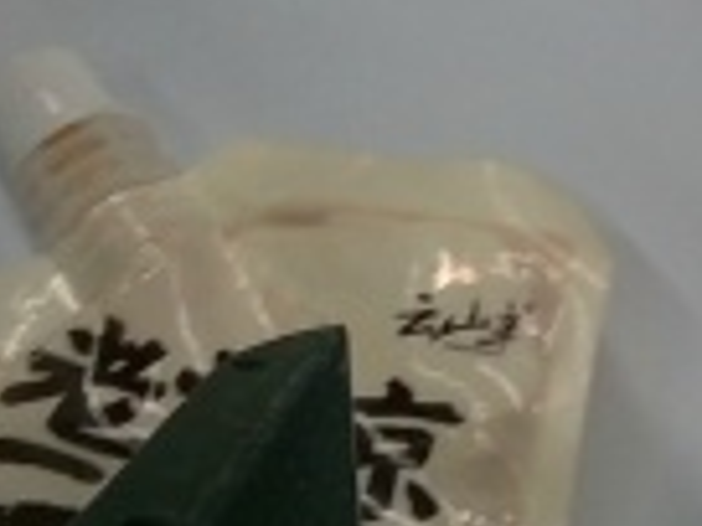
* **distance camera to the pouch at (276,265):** 16.8 cm
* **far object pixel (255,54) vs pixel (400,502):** pixel (255,54)
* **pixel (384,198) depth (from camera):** 17.4 cm
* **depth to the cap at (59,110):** 18.2 cm
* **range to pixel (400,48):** 19.0 cm
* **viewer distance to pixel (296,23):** 19.5 cm
